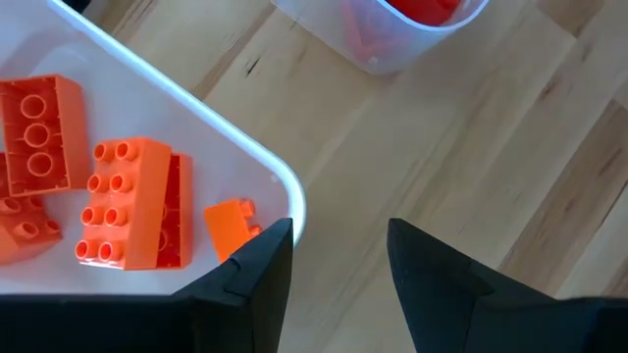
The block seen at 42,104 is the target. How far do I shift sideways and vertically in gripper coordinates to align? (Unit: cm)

16.4 to the left / 3.5 up

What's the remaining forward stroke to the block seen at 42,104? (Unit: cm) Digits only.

8.4

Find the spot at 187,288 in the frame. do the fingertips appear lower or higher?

higher

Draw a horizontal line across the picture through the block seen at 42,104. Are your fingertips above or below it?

below

